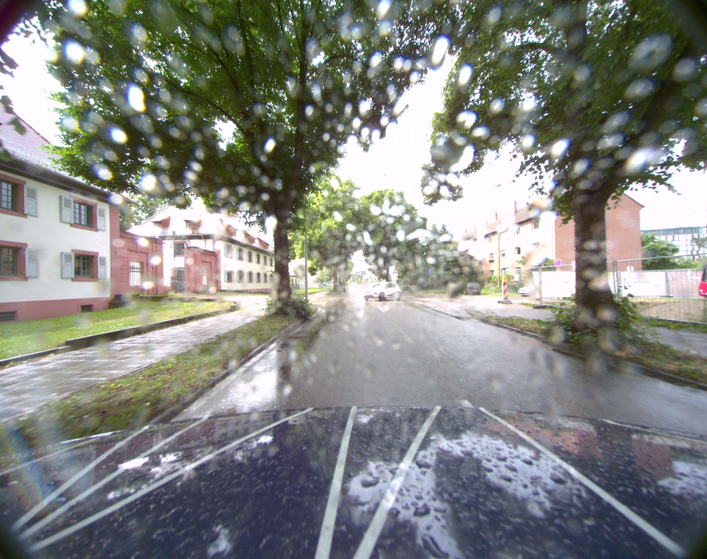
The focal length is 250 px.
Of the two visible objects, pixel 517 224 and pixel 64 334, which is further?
pixel 517 224

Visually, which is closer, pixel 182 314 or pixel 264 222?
pixel 264 222

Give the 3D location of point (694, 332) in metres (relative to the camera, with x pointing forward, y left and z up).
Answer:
(6.53, -8.95, -1.32)

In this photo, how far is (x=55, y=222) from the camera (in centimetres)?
1274

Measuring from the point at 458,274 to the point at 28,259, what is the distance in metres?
35.3

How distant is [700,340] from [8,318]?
24.3m

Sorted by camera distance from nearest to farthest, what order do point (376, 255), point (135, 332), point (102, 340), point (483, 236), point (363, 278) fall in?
point (102, 340) < point (135, 332) < point (483, 236) < point (376, 255) < point (363, 278)

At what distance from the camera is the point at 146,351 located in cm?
591

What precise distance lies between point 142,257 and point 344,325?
1800cm

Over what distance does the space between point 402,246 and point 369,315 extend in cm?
2868

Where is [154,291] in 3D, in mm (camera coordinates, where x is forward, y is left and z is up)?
(19056, 15373, -721)

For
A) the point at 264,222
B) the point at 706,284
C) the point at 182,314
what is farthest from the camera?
the point at 706,284

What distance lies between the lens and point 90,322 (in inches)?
373

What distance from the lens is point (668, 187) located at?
5.56 metres

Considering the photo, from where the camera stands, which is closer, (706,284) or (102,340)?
(102,340)

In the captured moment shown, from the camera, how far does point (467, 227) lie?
191 feet

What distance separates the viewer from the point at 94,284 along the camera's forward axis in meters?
14.6

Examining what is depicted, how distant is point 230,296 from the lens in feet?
77.9

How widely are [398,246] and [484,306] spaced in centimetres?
2470

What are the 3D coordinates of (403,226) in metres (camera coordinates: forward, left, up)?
(39.77, -7.79, 8.88)

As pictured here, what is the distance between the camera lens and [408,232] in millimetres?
39664

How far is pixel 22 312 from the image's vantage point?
1134cm

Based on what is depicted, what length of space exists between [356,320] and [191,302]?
38.0ft
